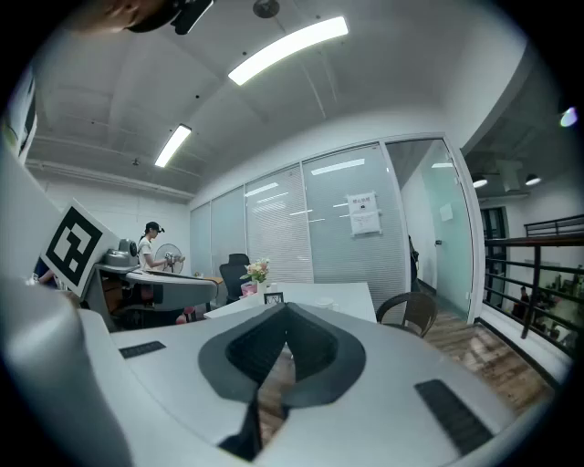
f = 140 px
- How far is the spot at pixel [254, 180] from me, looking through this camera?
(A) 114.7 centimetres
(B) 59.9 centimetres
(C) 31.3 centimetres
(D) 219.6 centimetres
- D
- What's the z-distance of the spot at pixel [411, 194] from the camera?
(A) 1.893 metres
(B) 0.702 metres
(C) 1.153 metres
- A
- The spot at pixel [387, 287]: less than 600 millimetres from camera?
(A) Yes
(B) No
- B
